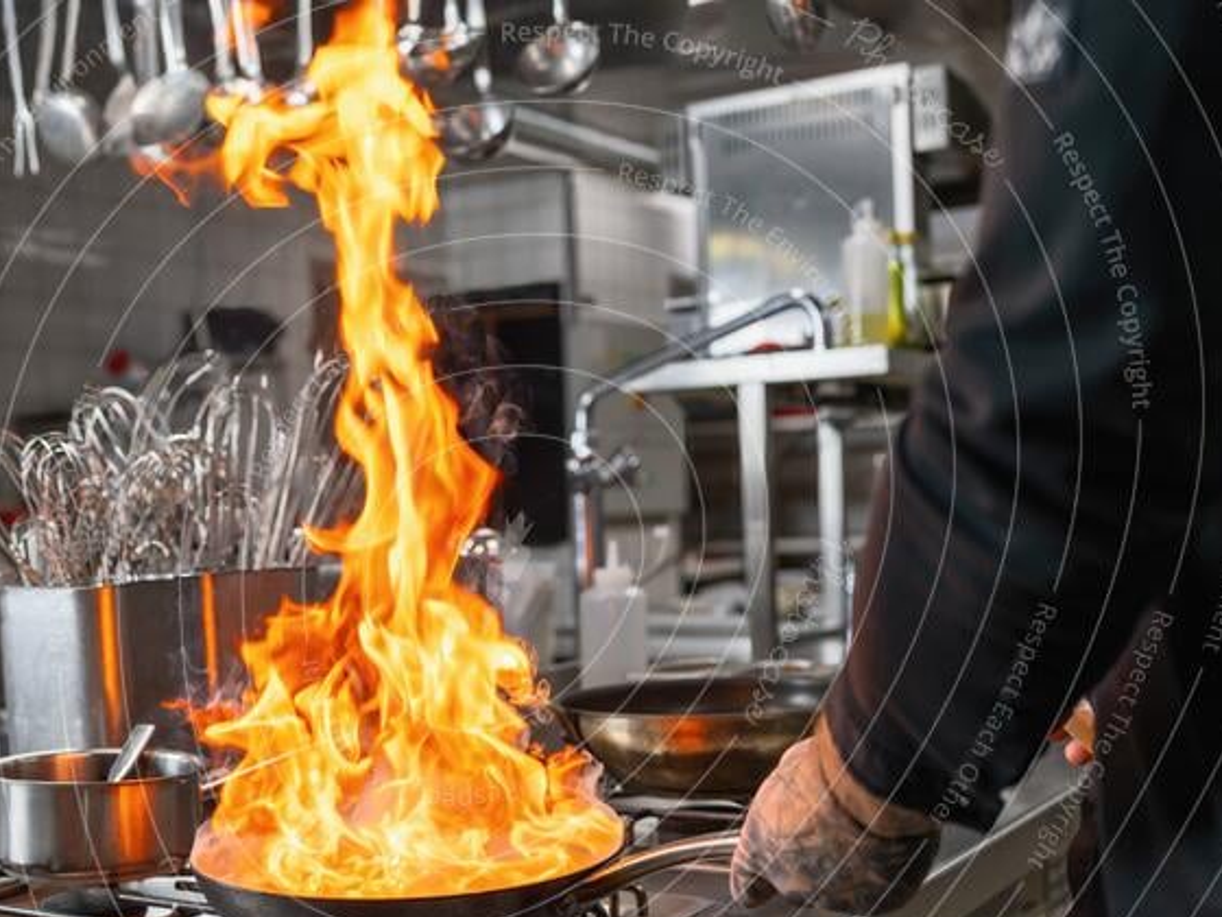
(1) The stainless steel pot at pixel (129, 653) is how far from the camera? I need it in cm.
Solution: approximately 210.0 centimeters
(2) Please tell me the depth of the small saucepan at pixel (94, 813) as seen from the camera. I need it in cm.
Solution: approximately 182.7 centimeters
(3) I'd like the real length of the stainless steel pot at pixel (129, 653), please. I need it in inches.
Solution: approximately 11.3 inches
